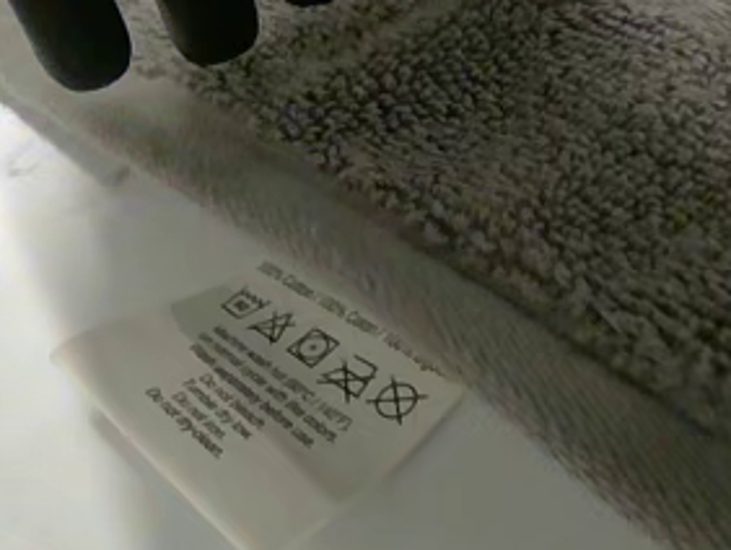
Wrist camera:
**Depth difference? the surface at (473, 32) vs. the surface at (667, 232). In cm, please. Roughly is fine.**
4 centimeters

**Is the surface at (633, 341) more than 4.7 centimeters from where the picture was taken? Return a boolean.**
true

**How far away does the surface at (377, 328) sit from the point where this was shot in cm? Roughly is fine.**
14 centimeters

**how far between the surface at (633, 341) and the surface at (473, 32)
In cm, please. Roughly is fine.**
7 centimeters

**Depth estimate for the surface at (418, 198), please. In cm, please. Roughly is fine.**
14 centimeters

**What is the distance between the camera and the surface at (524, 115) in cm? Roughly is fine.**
15 centimeters

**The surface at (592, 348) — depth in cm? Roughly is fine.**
12 centimeters

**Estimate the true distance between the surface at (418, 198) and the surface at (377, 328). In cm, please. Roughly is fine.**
2 centimeters

